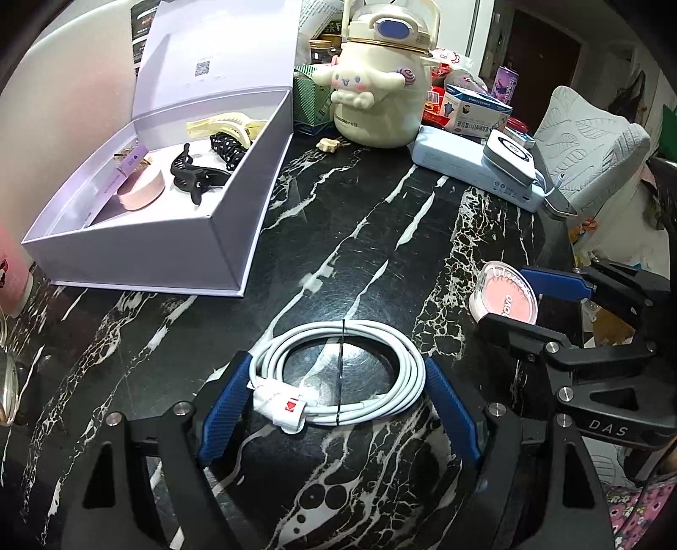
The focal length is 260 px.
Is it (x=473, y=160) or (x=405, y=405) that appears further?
(x=473, y=160)

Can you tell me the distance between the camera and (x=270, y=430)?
0.341ft

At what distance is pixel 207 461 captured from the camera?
0.182 feet

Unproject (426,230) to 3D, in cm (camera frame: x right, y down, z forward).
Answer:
(6.7, -4.2, 18.3)

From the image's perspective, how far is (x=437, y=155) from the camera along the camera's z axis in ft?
0.715

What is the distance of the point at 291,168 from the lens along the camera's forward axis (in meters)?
0.220

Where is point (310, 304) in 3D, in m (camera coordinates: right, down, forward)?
(-0.015, 0.010, 0.143)

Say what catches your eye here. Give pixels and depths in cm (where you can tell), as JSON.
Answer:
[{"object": "white cable coil", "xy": [338, 372]}, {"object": "cream character bottle", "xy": [381, 97], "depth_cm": 18.6}, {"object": "open lilac box", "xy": [237, 236], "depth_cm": 12.9}, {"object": "black marble table", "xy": [360, 236], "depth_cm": 17.4}, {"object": "open lavender box", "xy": [177, 236], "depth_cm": 10.4}]

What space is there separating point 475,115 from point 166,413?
45.7 cm

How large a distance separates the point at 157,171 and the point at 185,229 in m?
0.149

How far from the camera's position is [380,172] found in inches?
8.82

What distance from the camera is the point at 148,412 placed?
99mm

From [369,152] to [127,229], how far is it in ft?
0.766

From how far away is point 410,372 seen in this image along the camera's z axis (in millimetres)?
107

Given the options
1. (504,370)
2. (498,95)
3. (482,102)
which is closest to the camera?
(504,370)

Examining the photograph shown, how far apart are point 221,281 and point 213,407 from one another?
0.079 meters

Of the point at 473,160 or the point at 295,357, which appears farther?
the point at 473,160

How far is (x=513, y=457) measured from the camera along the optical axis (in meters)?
0.046
